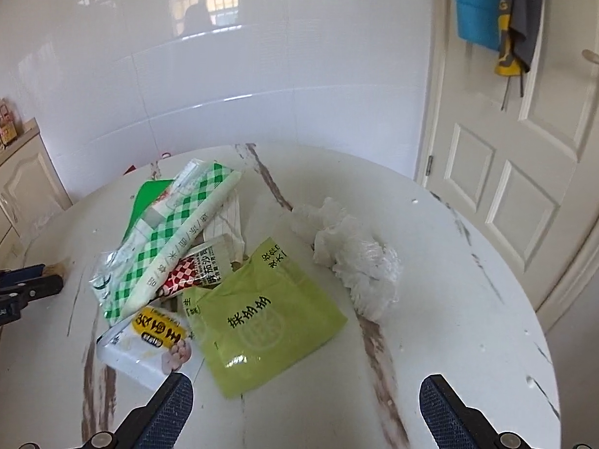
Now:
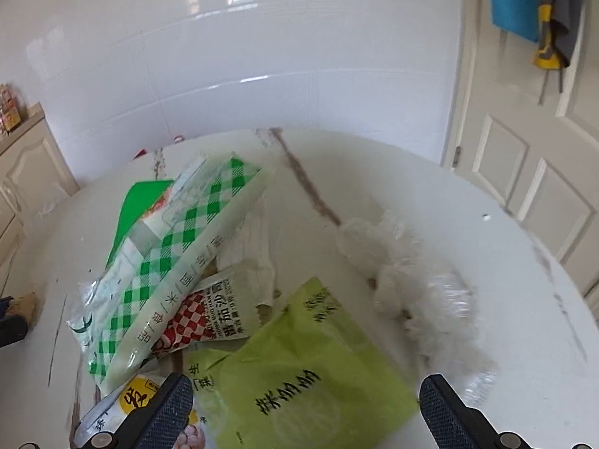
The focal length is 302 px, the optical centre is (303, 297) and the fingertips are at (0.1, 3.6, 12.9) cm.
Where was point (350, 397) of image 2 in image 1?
[292, 314]
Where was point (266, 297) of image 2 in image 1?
[237, 258]
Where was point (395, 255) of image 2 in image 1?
[328, 224]
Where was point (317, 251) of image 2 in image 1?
[276, 230]
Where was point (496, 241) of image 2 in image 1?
[424, 218]
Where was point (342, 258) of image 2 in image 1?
[293, 233]
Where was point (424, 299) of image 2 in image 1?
[345, 249]
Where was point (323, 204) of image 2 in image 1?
[282, 198]
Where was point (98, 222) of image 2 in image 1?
[107, 217]
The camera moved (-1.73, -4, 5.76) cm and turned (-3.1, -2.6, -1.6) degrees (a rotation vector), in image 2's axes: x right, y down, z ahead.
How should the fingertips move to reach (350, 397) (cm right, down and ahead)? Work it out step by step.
Match in image 1: (292, 314)
Lens distortion: small
With the camera's turn undone = (292, 314) rotated by (3.1, 2.6, 1.6) degrees = (305, 298)
Parallax in y = 298 - 397 = -99 px
Pixels from centre = 298 - 297 = 1 px
Depth = (focal length * move down - pixels from centre * move ahead) / parallax = (302 * (-4) - 1 * 5.76) / (-99) = (-1208 - 5.76) / (-99) = -1213.76 / (-99) = 12.3 cm
Right of the camera: about 2.0 cm
Down from the camera: about 4.3 cm
Offset = (right, down, depth) - fingertips = (2.0, 4.3, 12.3) - (0.1, 3.6, 12.9) = (1.9, 0.7, -0.6) cm
Between the fingers? yes
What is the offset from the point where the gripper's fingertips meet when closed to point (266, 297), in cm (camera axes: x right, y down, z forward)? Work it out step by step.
Match in image 1: (237, 258)
Lens distortion: small
With the camera's turn undone = (237, 258) rotated by (3.1, 2.6, 1.6) degrees = (252, 240)
Parallax in y = 240 - 297 = -57 px
Pixels from centre = 240 - 297 = -57 px
Depth = (focal length * move down - pixels from centre * move ahead) / parallax = (302 * (-4) - (-57) * 5.76) / (-57) = (-1208 - (-328.32)) / (-57) = -879.68 / (-57) = 15.4 cm
Right of the camera = (x - centre x) * depth / focal length = (266 - 303) * 15.4 / 302 = -1.9 cm
Down from the camera = (y - centre y) * depth / focal length = (297 - 297) * 15.4 / 302 = 0.0 cm
Offset = (right, down, depth) - fingertips = (-1.9, 0.0, 15.4) - (0.1, 3.6, 12.9) = (-2.0, -3.6, 2.5) cm
Between the fingers? no
